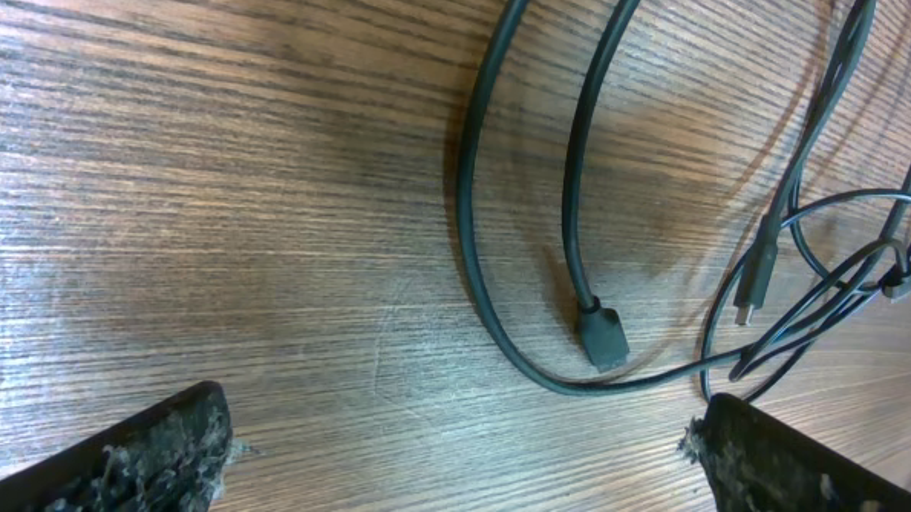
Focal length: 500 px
Query: Distance of the small plug @ (763, 253) from the lens? Write numbers in words.
Result: One hundred seventy-five millimetres
Query: How far do the arm's fingertips sit from the black plug @ (602, 334)? Write numbers in words.
Result: Seventy-six millimetres
Query: My fingers vs the small plug @ (763, 253): how far apart, left to right? Write numbers in words.
Result: One hundred four millimetres right
